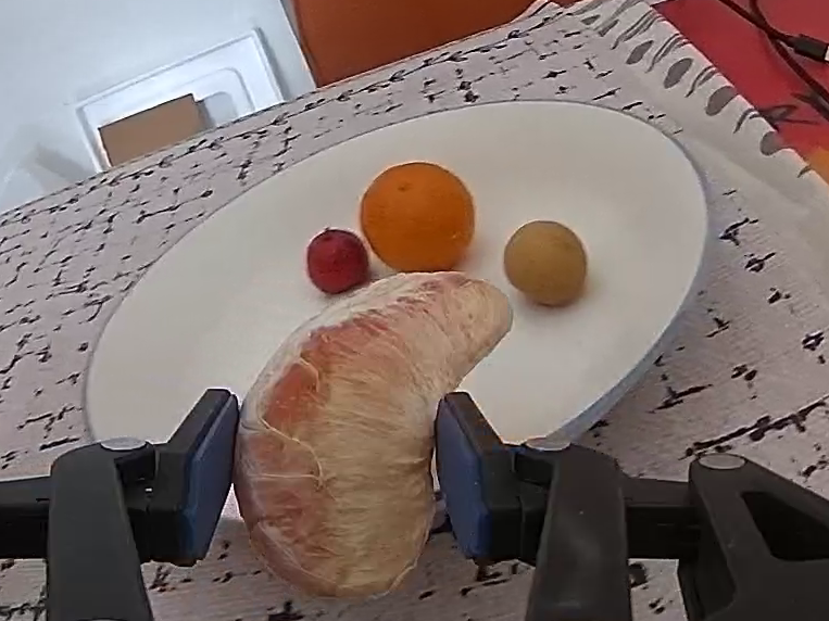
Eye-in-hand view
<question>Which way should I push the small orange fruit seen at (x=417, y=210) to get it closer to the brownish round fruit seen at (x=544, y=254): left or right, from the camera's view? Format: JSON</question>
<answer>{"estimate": "right"}</answer>
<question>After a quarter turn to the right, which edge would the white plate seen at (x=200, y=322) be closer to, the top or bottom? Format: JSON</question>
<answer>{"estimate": "top"}</answer>
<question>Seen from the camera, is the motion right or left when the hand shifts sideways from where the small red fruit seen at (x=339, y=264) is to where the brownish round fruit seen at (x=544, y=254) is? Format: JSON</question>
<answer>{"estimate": "right"}</answer>
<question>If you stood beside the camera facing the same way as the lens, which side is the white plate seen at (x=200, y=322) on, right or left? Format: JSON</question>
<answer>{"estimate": "left"}</answer>
